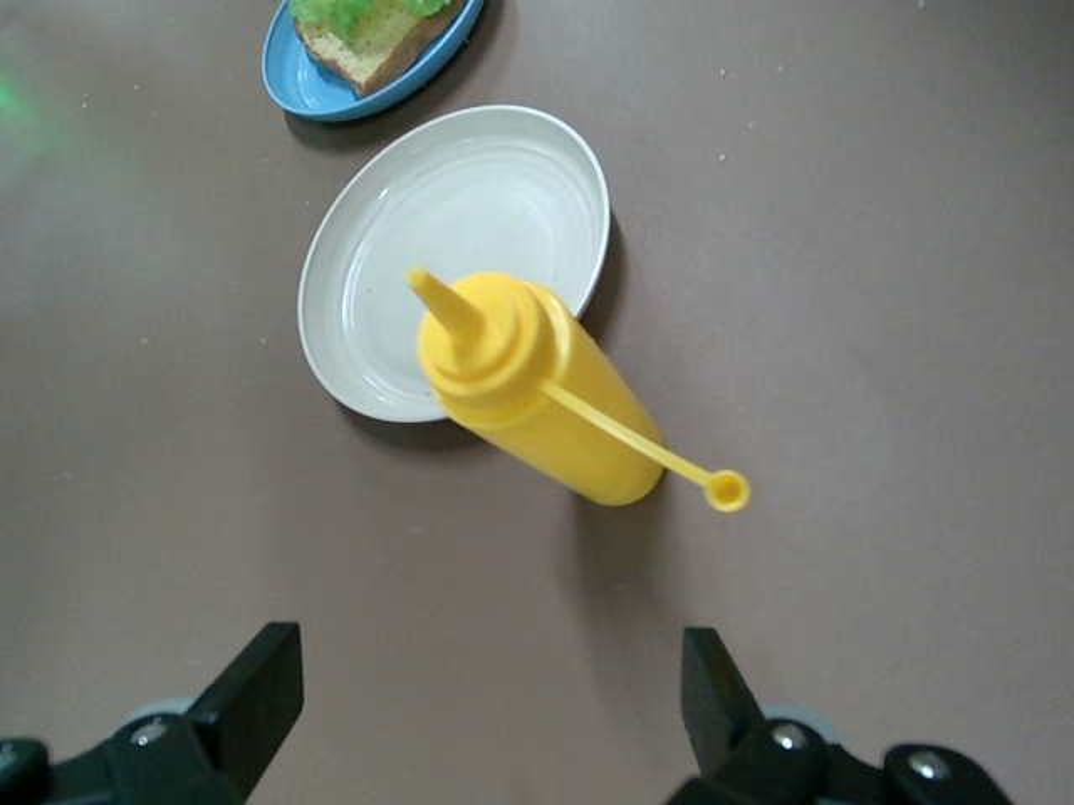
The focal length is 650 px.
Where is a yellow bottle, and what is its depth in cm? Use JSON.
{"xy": [512, 368], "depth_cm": 17.0}
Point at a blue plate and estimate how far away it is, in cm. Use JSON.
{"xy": [299, 84], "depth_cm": 50.3}
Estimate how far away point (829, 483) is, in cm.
27.1
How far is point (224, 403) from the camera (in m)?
0.431
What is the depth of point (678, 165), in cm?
35.2
